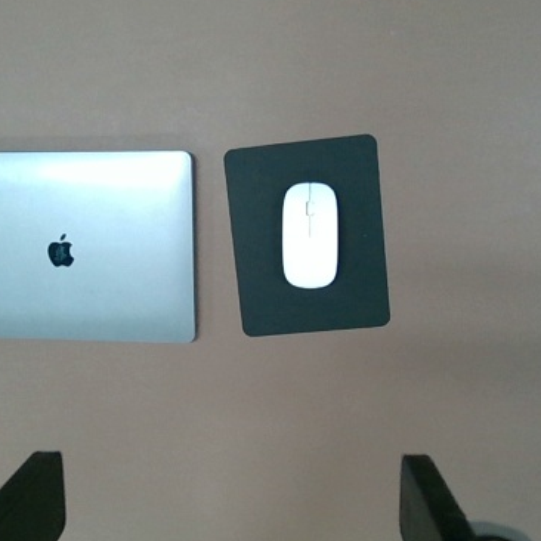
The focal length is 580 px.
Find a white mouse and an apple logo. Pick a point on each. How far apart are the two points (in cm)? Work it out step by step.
White mouse: pixel (311, 206), depth: about 60.5 cm
Apple logo: pixel (61, 257), depth: about 64.0 cm
Gap in the image plane: about 28.2 cm
Depth gap = 64.0 - 60.5 = 3.5 cm
Total distance = sqrt(gap in the image plane^2 + depth gap^2) = sqrt(28.2^2 + 3.5^2) = 28.4 cm
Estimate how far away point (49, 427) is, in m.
0.68
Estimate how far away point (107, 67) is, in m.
0.61
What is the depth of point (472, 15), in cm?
58.0
